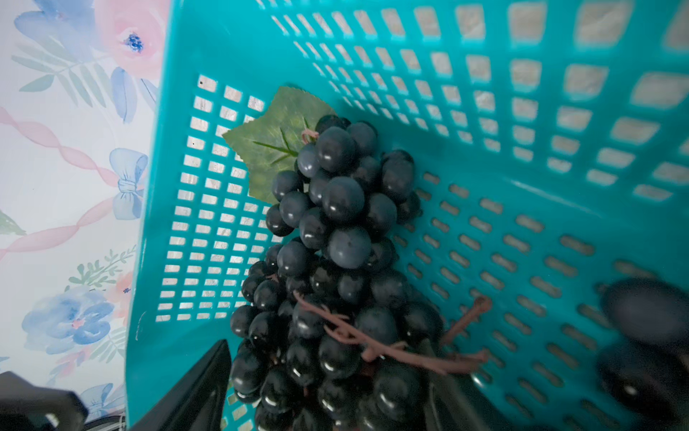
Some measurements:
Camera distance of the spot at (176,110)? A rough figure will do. 5 inches from the camera.
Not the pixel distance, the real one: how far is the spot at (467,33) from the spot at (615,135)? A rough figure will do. 2 inches or so.
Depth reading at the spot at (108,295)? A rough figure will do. Looks like 22 inches.
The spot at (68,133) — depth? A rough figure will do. About 17 inches from the camera.
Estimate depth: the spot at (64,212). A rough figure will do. The depth is 18 inches.
